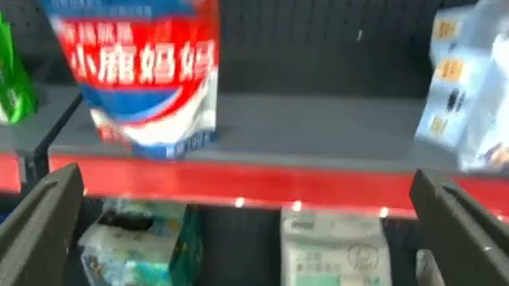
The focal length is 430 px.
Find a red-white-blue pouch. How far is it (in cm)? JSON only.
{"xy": [130, 7], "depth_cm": 35.3}
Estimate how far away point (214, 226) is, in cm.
84.5
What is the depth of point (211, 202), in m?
0.439
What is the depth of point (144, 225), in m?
0.649
